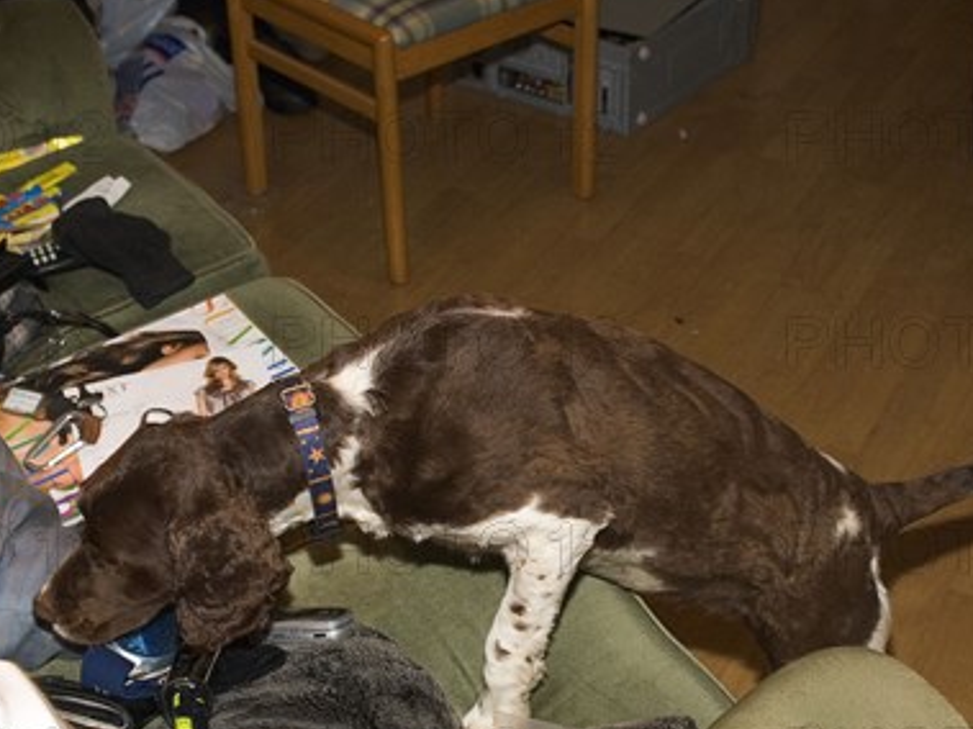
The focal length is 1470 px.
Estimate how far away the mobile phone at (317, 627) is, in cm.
186.8
